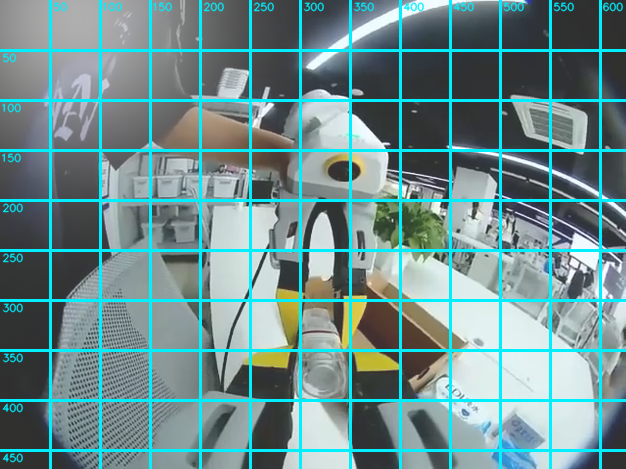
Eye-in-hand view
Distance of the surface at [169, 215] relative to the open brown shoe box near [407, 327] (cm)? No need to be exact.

286 centimeters.

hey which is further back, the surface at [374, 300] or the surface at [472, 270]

The surface at [472, 270].

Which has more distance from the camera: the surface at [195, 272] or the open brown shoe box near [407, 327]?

The surface at [195, 272].

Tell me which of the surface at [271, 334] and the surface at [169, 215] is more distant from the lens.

The surface at [169, 215].

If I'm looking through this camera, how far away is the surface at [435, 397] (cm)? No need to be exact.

20 centimeters.

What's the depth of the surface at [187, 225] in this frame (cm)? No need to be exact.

201 centimeters.

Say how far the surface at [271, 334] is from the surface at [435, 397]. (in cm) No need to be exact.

31 centimeters.

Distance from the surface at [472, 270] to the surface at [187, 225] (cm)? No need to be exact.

399 centimeters.

